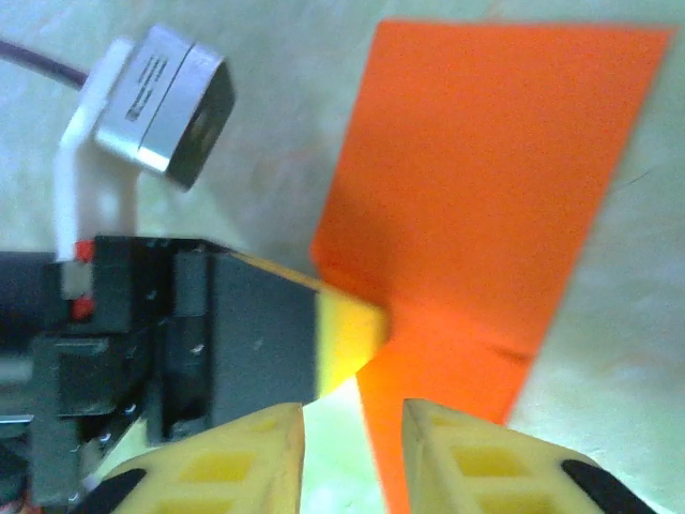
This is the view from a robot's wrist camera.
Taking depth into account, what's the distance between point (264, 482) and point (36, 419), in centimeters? 7.4 cm
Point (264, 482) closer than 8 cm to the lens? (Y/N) Y
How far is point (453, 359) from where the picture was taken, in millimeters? 149 mm
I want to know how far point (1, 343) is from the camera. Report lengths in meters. 0.117 m
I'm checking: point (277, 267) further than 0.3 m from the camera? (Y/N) N
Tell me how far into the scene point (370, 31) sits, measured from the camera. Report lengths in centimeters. 16.8 cm
